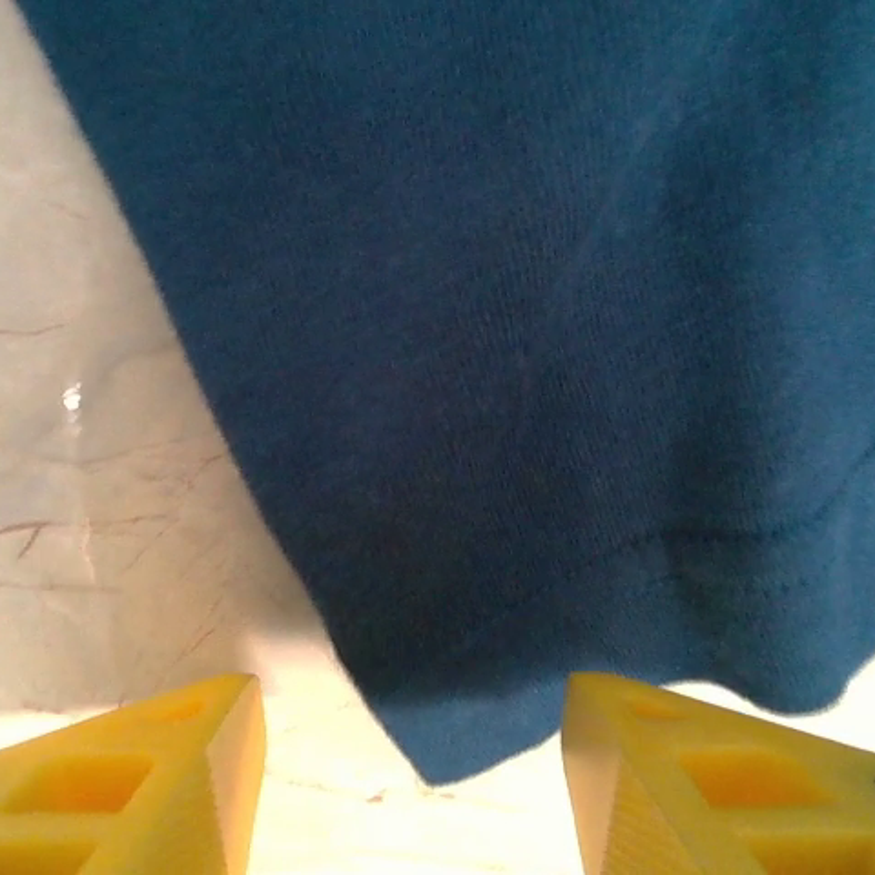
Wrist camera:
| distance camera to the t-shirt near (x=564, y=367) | 80 millimeters |
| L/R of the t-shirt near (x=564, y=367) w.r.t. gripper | right |
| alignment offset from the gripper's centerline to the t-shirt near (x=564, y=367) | right by 17 millimeters, then up by 44 millimeters |
